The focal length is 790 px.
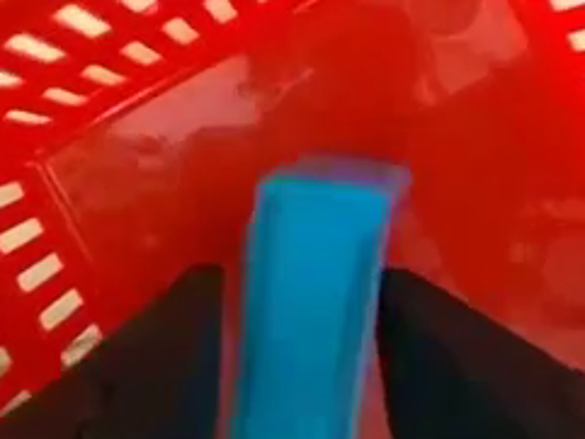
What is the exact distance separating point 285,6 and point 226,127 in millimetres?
23

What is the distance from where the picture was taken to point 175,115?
0.445 feet

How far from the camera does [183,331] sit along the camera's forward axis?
0.083 m

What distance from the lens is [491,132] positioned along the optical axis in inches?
5.41

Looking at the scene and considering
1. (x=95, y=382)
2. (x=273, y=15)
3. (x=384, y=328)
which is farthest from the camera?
(x=273, y=15)

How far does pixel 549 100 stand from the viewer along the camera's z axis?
13.6 cm

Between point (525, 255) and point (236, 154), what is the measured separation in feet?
0.175

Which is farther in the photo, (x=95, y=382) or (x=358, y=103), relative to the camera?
(x=358, y=103)

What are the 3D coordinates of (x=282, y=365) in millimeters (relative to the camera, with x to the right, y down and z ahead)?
(-1, 17, 95)

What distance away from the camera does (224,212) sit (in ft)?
0.457

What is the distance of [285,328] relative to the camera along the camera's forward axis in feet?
0.310

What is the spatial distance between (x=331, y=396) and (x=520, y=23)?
74 millimetres

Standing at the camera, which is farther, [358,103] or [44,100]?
[358,103]

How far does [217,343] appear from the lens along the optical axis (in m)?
0.091

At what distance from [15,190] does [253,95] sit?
0.142ft

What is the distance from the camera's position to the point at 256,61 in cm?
13.4

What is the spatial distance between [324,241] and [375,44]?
5.3 cm

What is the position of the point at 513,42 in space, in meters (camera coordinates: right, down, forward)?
(0.037, -0.030, 0.135)

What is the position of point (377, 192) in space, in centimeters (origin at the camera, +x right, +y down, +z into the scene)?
(1.0, -0.3, 9.3)

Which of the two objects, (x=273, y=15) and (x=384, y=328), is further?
(x=273, y=15)

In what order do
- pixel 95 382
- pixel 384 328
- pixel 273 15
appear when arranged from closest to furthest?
pixel 95 382 < pixel 384 328 < pixel 273 15

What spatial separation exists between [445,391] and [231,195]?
0.215 ft

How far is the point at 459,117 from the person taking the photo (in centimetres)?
13.7
